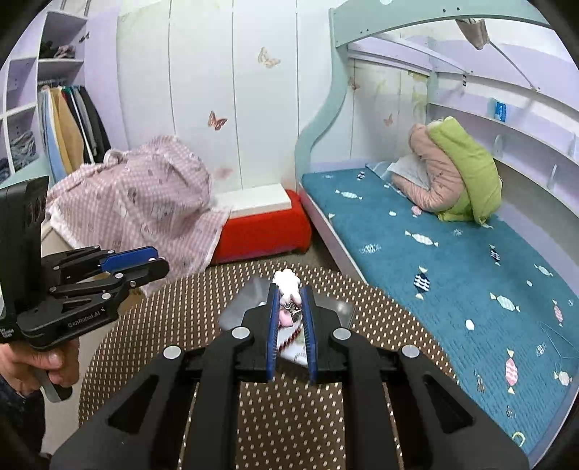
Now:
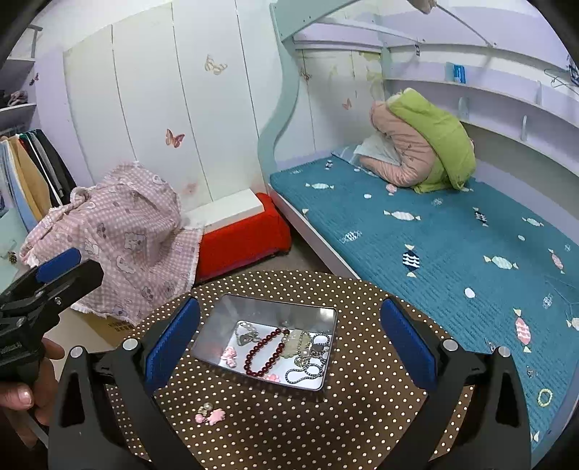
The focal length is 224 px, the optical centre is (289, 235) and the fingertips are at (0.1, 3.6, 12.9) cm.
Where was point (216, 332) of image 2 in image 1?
[240, 310]
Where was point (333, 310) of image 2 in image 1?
[352, 306]
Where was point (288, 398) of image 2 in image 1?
[294, 379]
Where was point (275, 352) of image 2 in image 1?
[290, 338]
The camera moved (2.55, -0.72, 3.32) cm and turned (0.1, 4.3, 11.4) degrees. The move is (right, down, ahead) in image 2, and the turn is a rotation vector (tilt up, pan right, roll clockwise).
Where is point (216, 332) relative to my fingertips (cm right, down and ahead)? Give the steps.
Same point in image 1: (240, 310)
Lens distortion: too large to triangulate
Depth by eye ≈ 25.0 cm
Right of the camera ≈ -9.0 cm
Down from the camera ≈ 12.1 cm
From the fingertips = (right, down, depth) - fingertips = (-9.0, 12.1, 25.0) - (0.1, 3.6, 12.9) = (-9.1, 8.5, 12.1) cm
Between the fingers? no
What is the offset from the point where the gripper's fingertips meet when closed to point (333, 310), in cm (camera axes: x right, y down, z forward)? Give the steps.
Same point in image 1: (352, 306)
Lens distortion: too large to triangulate
Depth by eye ≈ 22.7 cm
Right of the camera ≈ 4.7 cm
Down from the camera ≈ 8.0 cm
From the fingertips = (right, down, depth) - fingertips = (4.7, 8.0, 22.7) - (0.1, 3.6, 12.9) = (4.6, 4.4, 9.8) cm
Between the fingers? no
